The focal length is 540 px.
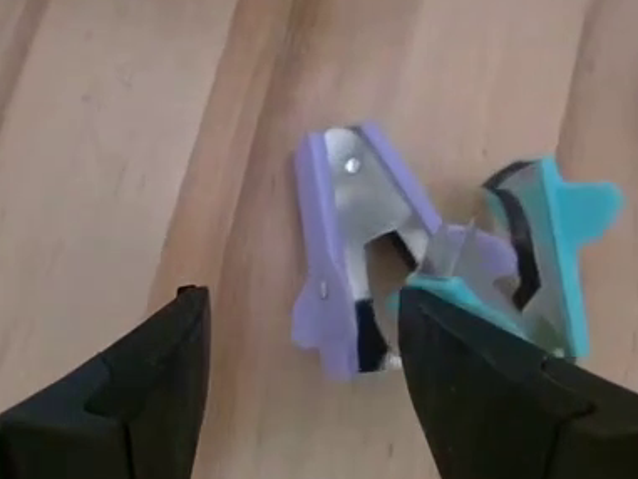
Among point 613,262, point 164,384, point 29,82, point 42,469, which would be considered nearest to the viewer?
point 42,469

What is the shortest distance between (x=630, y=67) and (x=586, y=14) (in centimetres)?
2.0

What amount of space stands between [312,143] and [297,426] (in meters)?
0.066

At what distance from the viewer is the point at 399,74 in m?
0.141

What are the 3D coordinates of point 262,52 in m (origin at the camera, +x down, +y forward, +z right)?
(-0.046, 0.131, -0.014)

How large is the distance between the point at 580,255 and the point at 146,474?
129 millimetres

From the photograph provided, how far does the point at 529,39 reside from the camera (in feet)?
0.498

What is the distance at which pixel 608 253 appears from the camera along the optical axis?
15.5 centimetres

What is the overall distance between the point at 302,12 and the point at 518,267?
79mm

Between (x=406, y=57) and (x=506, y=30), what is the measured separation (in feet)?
0.101

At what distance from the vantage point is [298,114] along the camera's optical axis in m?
0.133

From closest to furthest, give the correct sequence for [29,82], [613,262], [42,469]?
[42,469]
[29,82]
[613,262]

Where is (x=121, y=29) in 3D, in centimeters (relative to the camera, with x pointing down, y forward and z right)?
(-5.0, 12.2, -4.7)

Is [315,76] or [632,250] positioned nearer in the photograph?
[315,76]

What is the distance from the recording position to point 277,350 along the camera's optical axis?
5.06 inches

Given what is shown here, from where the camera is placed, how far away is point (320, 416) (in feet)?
0.429

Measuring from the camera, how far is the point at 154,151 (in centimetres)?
12.3

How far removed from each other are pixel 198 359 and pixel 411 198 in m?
0.061

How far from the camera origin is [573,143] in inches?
6.06

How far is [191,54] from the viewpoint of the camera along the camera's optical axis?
4.97 inches

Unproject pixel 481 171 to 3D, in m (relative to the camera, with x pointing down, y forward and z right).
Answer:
(-0.018, 0.146, 0.042)

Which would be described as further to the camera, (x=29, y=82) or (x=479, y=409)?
(x=29, y=82)

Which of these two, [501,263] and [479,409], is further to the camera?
[501,263]
